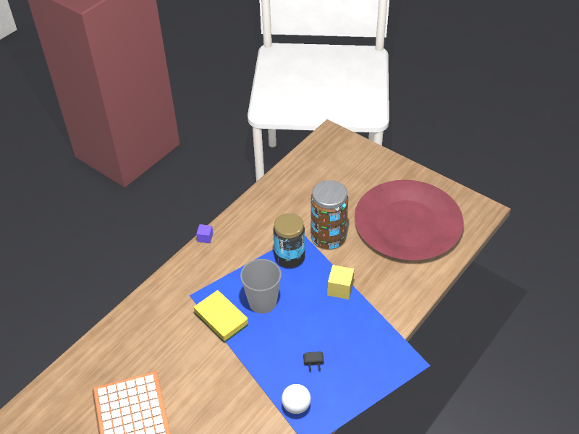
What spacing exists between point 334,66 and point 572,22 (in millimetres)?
1508

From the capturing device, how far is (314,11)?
259.6cm

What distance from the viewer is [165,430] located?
1.52m

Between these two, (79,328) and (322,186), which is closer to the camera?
(322,186)

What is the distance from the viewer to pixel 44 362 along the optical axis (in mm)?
2414

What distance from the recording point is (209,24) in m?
3.60

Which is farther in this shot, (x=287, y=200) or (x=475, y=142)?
(x=475, y=142)

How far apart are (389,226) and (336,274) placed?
0.23 m

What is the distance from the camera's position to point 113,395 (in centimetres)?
156.8

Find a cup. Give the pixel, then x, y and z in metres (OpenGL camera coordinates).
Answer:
[261, 280], at (-0.061, -0.138, -1.724)

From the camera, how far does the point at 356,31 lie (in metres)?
2.64

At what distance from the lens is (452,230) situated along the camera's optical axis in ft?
6.05

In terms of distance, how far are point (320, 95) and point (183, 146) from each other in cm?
74.2

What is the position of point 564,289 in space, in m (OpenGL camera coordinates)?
(0.887, -0.235, -2.560)

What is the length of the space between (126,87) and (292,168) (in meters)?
0.91

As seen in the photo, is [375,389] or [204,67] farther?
[204,67]

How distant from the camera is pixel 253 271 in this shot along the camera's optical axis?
1.70 meters

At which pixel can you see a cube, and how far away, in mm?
[340,282], 1704 mm

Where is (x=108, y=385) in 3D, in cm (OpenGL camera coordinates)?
(-36.1, -33.8, -158.6)
